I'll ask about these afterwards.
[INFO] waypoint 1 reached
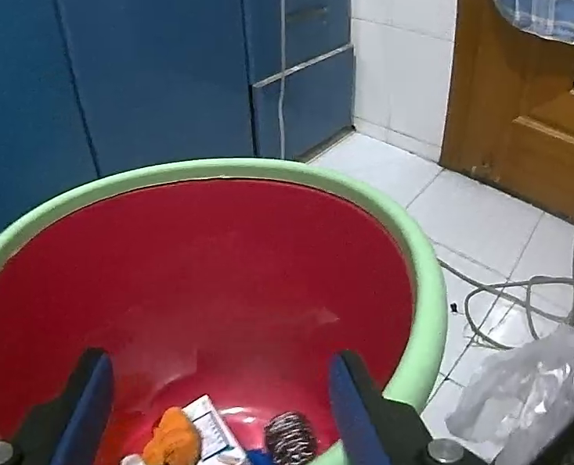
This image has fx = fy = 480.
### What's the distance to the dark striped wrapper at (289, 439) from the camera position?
14.7 inches, roughly.

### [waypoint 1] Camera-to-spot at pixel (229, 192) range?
About 12.5 inches from the camera.

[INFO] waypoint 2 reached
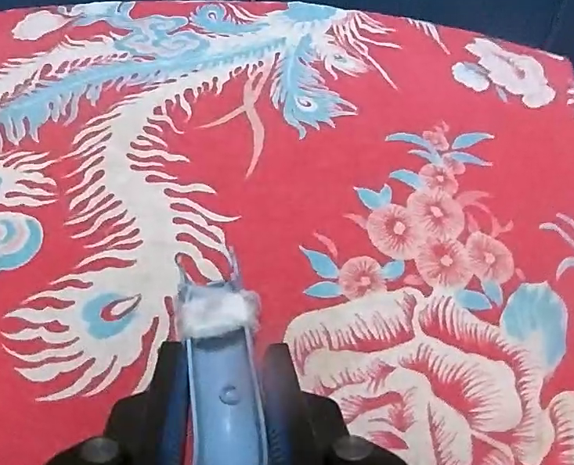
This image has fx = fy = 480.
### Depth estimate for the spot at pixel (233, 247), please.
That's 6.2 inches.

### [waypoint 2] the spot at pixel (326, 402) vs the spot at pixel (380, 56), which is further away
The spot at pixel (380, 56), it's more distant.

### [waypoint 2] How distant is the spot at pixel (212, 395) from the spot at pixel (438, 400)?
2.6 inches

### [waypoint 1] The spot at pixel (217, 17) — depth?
Maybe 32.8 inches.

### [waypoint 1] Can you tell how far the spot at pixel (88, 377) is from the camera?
3.8 inches.

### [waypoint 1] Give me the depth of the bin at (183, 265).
Somewhere near 13.5 inches.

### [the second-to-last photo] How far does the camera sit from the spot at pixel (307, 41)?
The camera is 41.7 inches from the spot at pixel (307, 41).

